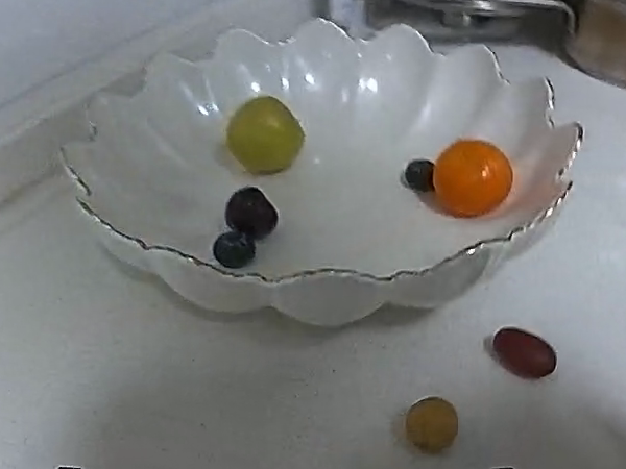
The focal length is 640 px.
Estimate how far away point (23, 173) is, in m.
0.427
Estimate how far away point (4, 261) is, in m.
0.377
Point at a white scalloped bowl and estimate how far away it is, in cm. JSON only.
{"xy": [357, 244], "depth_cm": 34.8}
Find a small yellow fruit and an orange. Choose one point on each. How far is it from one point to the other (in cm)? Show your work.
Small yellow fruit: pixel (265, 136), depth ≈ 37.9 cm
Orange: pixel (474, 173), depth ≈ 33.4 cm
Offset in the image plane ≈ 11.9 cm
Depth offset = 37.9 − 33.4 = 4.5 cm
Distance = √(offset in the image plane² + depth offset²) = √(11.9² + 4.5²) = 12.7 cm
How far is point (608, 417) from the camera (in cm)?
26.0
